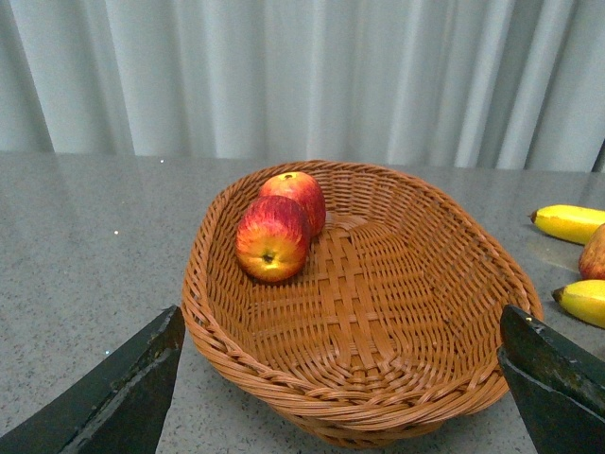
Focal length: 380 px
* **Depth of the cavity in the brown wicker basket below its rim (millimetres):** 57
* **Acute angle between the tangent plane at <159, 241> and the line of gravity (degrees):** 90
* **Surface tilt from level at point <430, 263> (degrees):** 62
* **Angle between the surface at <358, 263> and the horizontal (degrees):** 2
